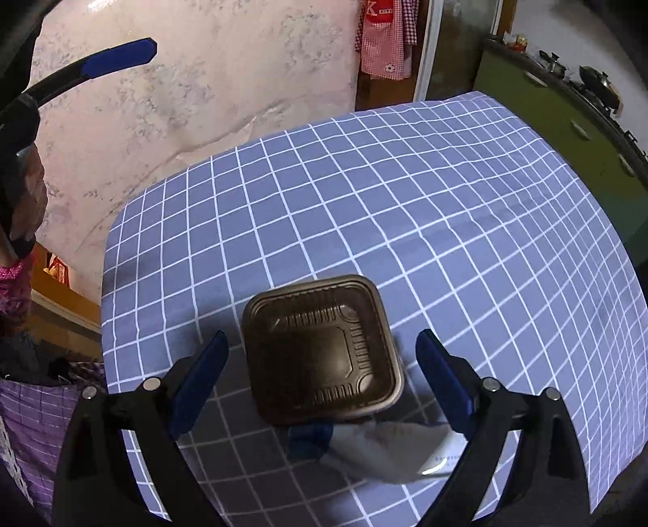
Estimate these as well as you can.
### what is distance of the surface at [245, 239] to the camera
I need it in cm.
About 17.6 cm

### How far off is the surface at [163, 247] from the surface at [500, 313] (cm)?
About 26.7 cm

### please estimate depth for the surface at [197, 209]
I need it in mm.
About 192 mm

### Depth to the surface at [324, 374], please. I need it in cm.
About 12.0 cm

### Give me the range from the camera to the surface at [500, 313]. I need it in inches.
About 5.6 in

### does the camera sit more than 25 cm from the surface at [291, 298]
No

